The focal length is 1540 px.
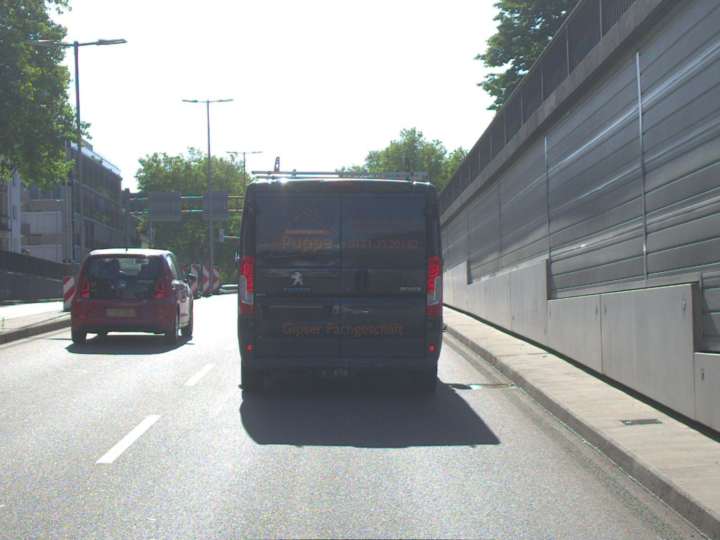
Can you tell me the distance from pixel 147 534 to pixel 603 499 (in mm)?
2856

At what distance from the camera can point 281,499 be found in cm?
939

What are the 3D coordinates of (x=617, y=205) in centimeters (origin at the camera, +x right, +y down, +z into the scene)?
(253, -63, 1514)

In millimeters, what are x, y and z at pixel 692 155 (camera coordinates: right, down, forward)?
(2506, -859, 11619)

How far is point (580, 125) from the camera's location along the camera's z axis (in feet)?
57.1

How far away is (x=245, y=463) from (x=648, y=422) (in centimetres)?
330

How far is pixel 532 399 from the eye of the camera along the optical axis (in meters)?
15.4

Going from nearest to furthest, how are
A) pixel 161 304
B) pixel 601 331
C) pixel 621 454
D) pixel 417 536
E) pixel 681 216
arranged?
1. pixel 417 536
2. pixel 621 454
3. pixel 681 216
4. pixel 601 331
5. pixel 161 304

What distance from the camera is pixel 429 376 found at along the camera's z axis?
14662 mm

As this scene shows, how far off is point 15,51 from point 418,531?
62.5 metres

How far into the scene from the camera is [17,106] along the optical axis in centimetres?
6744

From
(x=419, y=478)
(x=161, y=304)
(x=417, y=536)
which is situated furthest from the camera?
(x=161, y=304)

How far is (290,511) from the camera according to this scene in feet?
29.3

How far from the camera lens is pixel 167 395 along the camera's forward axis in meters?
15.7

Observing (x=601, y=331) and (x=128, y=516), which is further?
(x=601, y=331)

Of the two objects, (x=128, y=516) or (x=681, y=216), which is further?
(x=681, y=216)

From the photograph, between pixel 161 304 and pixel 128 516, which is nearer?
pixel 128 516

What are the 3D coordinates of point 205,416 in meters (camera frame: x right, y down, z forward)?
(-1.39, 1.31, 13.86)

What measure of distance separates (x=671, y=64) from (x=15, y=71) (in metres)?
58.4

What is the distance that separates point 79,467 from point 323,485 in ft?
6.09

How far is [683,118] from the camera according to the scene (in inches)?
469

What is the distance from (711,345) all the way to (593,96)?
555 cm

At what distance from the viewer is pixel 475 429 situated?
13.0 metres
